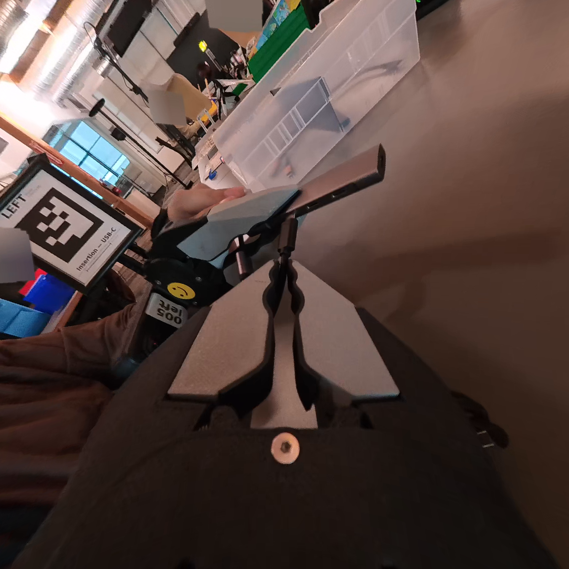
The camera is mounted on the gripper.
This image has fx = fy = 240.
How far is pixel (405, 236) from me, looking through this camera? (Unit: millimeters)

191mm

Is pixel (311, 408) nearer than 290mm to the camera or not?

Yes

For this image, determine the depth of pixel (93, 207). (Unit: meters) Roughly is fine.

0.69m

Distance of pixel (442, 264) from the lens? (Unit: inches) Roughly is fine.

6in

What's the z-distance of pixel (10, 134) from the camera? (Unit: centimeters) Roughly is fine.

356cm

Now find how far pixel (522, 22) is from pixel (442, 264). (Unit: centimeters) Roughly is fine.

29cm

